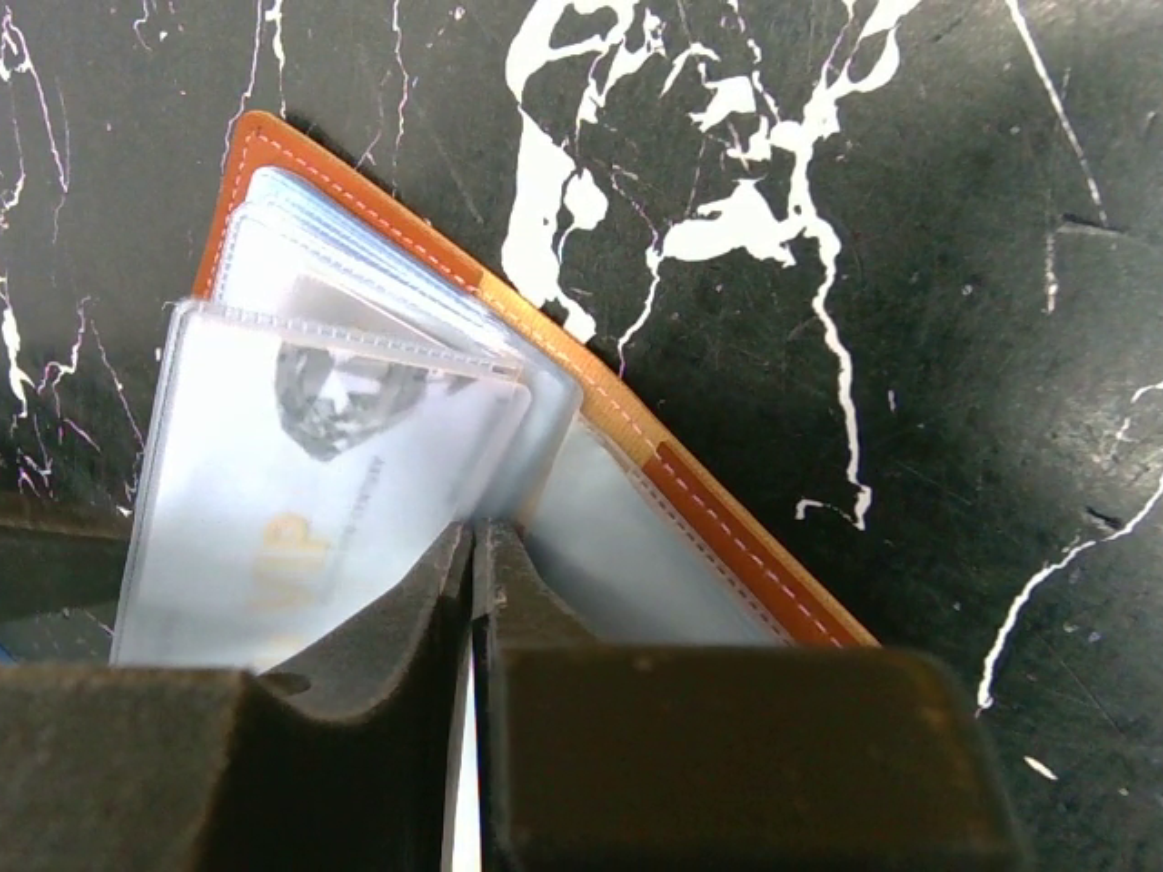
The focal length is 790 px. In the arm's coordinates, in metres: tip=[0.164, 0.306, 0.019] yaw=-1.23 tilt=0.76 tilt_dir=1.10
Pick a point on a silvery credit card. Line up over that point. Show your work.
Silvery credit card: pixel (331, 431)
Where the gripper would land: (491, 523)
Gap right in the picture ≈ -0.008 m
Gap up in the picture ≈ 0.027 m
Picture right, in the arm's axes = (cos(yaw), sin(yaw)) = (cos(-1.23), sin(-1.23)) = (0.334, -0.942)
Picture up, in the arm's axes = (-sin(yaw), cos(yaw)) = (0.942, 0.334)
Move = gap right × picture right + gap up × picture up = -0.008 × (0.334, -0.942) + 0.027 × (0.942, 0.334) = (0.023, 0.017) m
Goal = tip + move = (0.164, 0.306) + (0.023, 0.017) = (0.187, 0.323) m
Distance to move = √(0.023² + 0.017²) = 0.029 m
Lined up to begin with (within 0.02 m)? 0.029 ≥ 0.02, so no
